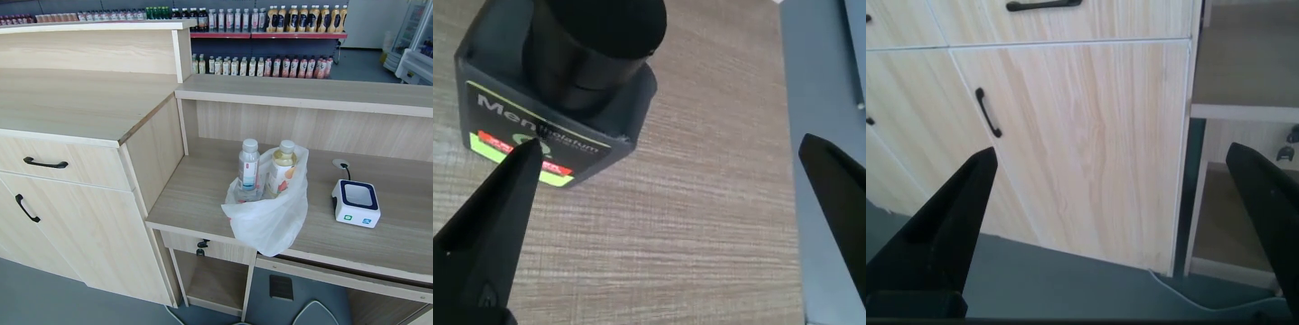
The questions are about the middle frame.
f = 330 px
Question: How far are the wooden counter located at (674, 256) and the dark bottle located at (559, 75) from each other?
Answer: About 0.164 meters, straight-line.

Question: Which one is closer up, pixel (490, 33) or the wooden counter located at (674, 256)?
Answer: Pixel (490, 33) is closest.

Question: What's the spatial distance between pixel (508, 50) and pixel (584, 147)?
Answer: They're about 0.039 meters apart.

Question: Tell me the distance from the viewpoint to the dark bottle located at (559, 75).
Answer: The depth is 0.082 meters.

Question: Along the viewing direction, how far away is pixel (498, 50)?
Answer: 0.095 meters.

Question: Looking at this photo, what's the depth of pixel (702, 17)?
Answer: That's 0.272 meters.

Question: Is pixel (508, 50) more in the foreground than pixel (703, 188)? Yes or no?
Answer: Yes

Question: Quick sanity check: pixel (746, 289) more than 0.58 meters out from the camera? Yes or no?
Answer: No

